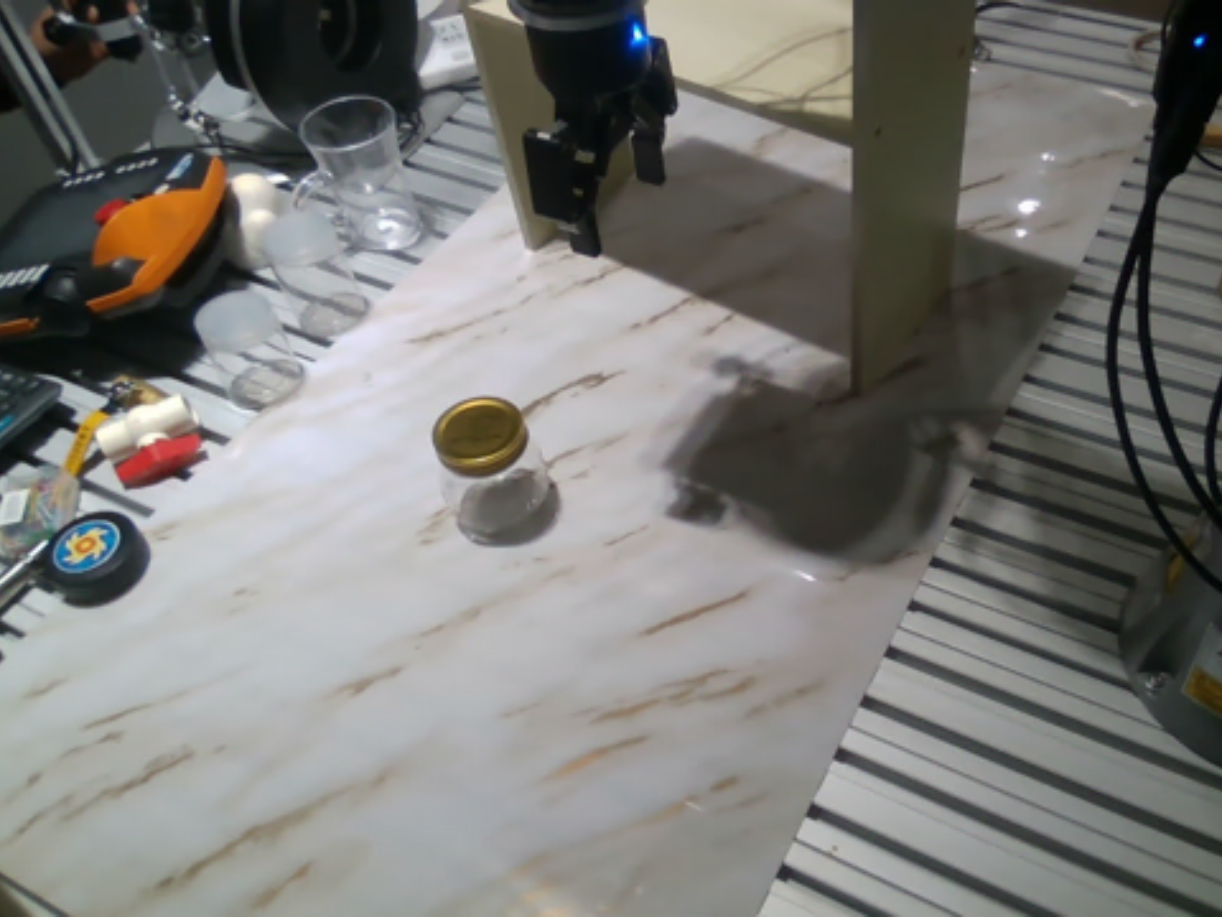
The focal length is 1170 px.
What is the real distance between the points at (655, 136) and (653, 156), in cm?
1.5
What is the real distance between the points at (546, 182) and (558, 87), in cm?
5.8
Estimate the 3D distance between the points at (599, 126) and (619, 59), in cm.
5.4
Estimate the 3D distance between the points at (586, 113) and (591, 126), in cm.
1.1
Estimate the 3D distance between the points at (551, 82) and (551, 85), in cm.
0.2
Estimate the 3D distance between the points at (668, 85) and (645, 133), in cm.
3.8
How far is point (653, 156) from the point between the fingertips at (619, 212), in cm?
4.8
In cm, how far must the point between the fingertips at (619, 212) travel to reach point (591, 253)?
4.9
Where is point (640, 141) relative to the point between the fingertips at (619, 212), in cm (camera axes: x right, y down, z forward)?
1.5, -5.1, 0.1
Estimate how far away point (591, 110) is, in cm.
74.8
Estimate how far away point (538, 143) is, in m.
0.729
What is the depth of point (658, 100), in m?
0.838
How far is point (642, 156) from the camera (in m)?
0.852
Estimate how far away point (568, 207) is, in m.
0.755
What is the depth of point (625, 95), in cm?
77.4
